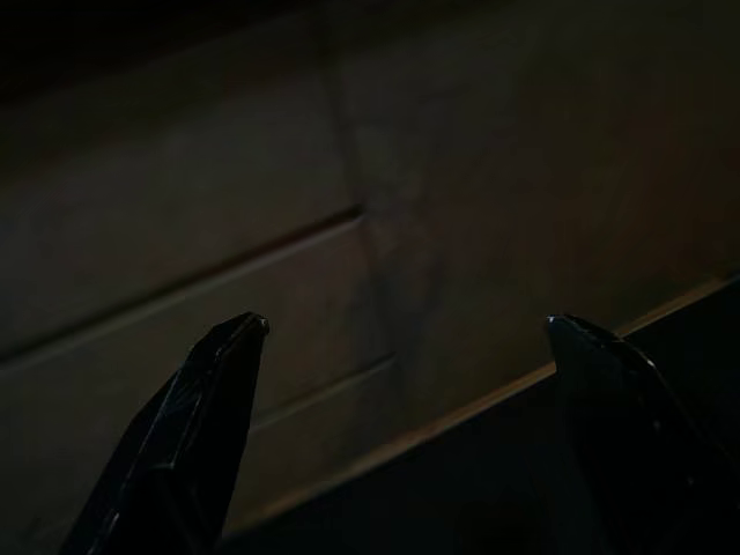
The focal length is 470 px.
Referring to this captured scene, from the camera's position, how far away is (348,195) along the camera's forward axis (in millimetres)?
411

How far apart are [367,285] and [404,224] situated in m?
0.081

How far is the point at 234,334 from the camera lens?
93 mm

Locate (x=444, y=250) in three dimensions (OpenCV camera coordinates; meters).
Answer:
(0.074, -0.023, 0.493)

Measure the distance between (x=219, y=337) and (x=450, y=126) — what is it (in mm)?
342

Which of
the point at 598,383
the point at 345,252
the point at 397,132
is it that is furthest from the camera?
the point at 345,252

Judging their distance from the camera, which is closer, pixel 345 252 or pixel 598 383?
pixel 598 383

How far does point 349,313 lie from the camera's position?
520 millimetres

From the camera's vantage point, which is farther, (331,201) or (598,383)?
(331,201)

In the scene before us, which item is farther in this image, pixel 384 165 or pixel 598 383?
pixel 384 165

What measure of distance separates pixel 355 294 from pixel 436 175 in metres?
0.155

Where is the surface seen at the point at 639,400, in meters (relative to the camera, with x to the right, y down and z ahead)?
(0.043, 0.021, 0.075)

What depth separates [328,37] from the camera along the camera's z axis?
0.316 meters

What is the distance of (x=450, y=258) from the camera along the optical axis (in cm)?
50.5

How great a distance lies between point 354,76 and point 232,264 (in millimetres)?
196

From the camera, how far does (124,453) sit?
6.8 cm

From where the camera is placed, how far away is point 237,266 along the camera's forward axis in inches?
16.88

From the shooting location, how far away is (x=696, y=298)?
2.604 ft

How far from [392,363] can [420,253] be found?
19.2 centimetres

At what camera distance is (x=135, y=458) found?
67 mm

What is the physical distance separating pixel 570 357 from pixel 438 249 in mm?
393

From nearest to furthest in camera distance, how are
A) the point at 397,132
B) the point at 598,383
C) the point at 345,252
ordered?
the point at 598,383
the point at 397,132
the point at 345,252

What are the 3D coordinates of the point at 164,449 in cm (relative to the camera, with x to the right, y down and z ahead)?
(-3.0, 2.6, 6.7)
